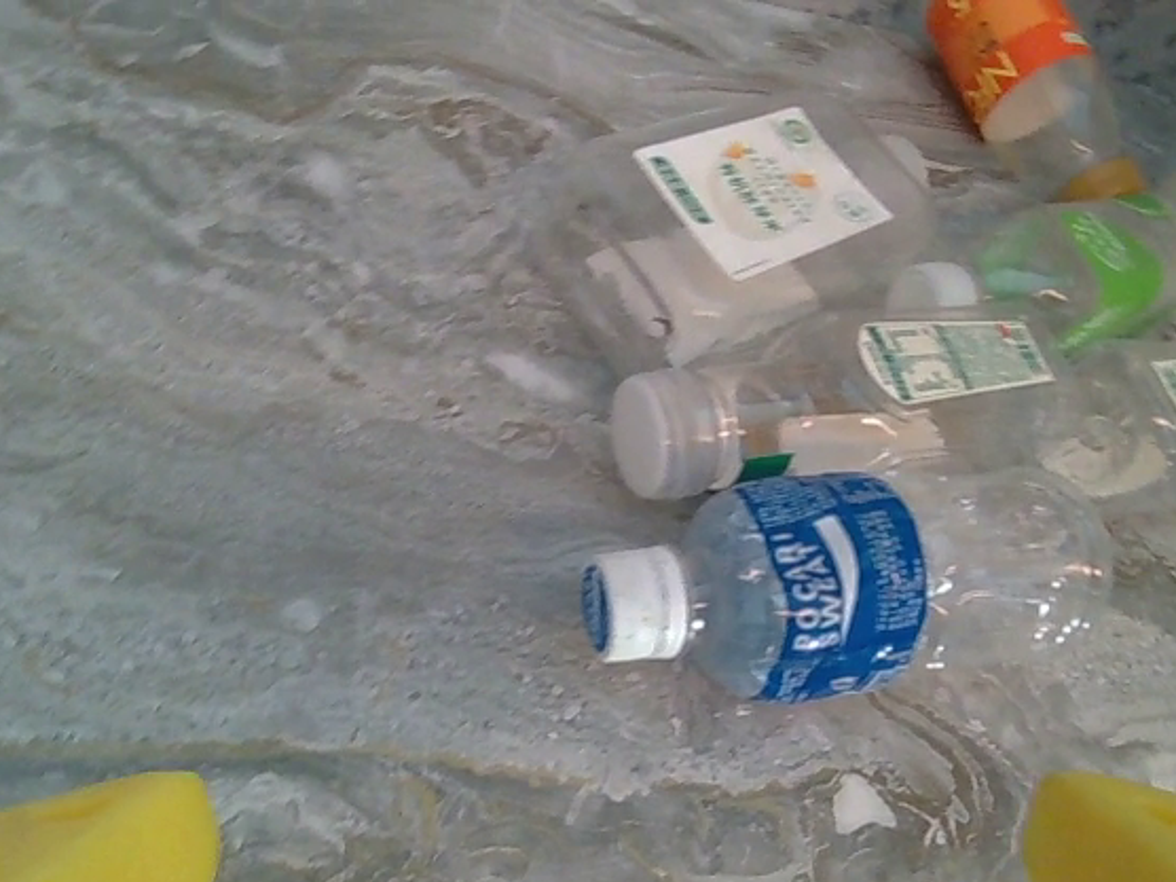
**To move the orange-label bottle near (1012, 53) onto the spot of the white-label bottle near (745, 212) by the shortest path, which way does it go in the image, left or right? Format: JSON**
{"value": "left"}

**Does the white-label bottle near (745, 212) sit sideways between the orange-label bottle near (1012, 53) and the image's left edge? Format: JSON**
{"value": "yes"}

**If this photo were rotated 90 degrees counterclockwise, would the green-label bottle near (1092, 259) end up below or above the blue-label bottle near (819, 589)? Format: JSON**
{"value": "above"}

**With columns numbered from the right edge, is the column shift that would bring the green-label bottle near (1092, 259) to the centre positive or negative? Format: JSON**
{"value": "positive"}

